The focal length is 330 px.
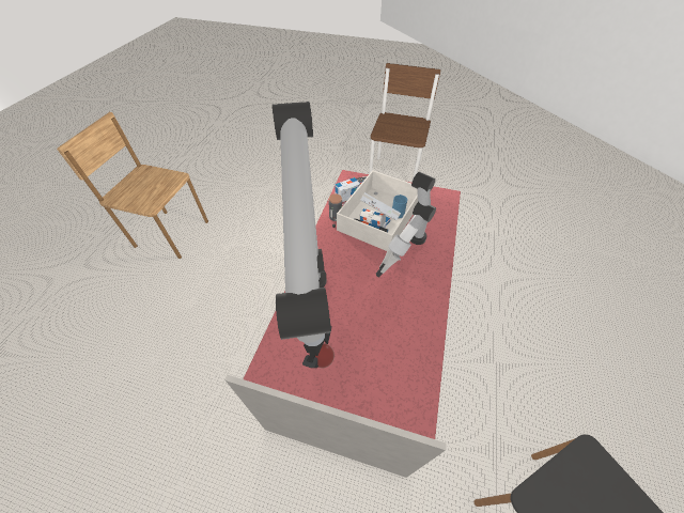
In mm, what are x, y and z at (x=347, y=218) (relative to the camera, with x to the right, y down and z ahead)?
(29, -185, 1618)

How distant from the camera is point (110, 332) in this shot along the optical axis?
2060 mm

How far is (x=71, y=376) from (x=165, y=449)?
0.749 m

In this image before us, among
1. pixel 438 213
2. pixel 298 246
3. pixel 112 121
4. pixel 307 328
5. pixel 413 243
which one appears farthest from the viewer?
pixel 112 121

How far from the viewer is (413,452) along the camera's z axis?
1144mm

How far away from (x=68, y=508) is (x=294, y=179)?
1.872 metres

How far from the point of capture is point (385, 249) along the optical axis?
1638 millimetres

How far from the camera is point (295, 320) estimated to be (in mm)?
709

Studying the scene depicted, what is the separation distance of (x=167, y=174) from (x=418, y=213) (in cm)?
186.8

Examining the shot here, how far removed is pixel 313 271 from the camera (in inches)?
30.69

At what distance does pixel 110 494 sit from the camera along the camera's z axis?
154.9cm

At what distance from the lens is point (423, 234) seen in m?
1.646

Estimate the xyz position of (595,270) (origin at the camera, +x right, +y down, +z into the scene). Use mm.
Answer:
(1816, 103, 2372)

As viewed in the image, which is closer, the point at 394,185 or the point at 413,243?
the point at 413,243

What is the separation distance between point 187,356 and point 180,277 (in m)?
0.613

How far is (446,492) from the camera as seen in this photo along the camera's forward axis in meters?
1.558

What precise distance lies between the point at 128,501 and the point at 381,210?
180.3 centimetres

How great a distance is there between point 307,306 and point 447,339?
1561mm

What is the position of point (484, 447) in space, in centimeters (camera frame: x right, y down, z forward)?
(72.1, 96.4, 167.5)

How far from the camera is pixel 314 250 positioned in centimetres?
81.3

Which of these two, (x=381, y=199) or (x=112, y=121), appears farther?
(x=112, y=121)

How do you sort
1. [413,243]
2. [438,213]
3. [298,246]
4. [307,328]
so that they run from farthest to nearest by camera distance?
[438,213] → [413,243] → [298,246] → [307,328]
